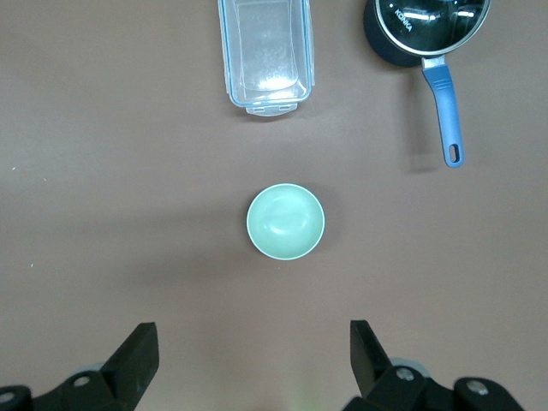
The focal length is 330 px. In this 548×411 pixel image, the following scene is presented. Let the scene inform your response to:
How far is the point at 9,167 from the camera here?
60.5 centimetres

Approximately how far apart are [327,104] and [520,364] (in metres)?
0.643

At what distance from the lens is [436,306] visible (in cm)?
64.3

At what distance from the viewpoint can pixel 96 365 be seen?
65.1cm

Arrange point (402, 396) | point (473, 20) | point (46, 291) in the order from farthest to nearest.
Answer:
point (46, 291), point (473, 20), point (402, 396)

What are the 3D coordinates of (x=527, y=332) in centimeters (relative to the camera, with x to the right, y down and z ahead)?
(49.7, 25.0, 65.1)

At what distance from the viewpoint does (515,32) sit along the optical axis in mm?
567

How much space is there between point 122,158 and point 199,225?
186 millimetres

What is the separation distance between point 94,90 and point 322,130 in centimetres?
41.3

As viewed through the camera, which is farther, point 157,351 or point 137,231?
point 137,231

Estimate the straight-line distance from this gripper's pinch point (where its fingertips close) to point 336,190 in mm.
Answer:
475

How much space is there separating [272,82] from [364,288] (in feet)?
1.351

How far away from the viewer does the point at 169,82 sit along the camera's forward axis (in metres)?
0.584

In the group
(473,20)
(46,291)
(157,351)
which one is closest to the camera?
(157,351)

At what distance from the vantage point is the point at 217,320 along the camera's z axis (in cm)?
64.7

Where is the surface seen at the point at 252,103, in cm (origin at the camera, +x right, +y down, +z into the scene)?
(-3.8, -16.3, 52.0)

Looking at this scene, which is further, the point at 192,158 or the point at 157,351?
the point at 192,158

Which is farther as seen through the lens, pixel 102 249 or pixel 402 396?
pixel 102 249

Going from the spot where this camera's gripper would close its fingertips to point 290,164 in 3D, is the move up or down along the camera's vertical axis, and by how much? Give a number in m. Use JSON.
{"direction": "up", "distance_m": 0.137}

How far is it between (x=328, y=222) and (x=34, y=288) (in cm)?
58.3

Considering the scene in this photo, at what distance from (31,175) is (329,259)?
22.73 inches

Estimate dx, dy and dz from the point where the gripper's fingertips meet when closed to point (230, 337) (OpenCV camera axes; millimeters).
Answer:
(-79, 199, 488)

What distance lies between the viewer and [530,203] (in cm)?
61.2

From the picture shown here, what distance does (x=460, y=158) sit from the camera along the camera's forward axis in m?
0.515

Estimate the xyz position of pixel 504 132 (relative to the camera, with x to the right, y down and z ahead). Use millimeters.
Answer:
(413, -135, 593)

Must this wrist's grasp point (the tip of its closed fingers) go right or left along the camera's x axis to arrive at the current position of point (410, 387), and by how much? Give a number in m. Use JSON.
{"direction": "right", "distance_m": 0.051}

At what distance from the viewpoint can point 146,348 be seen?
13.9 centimetres
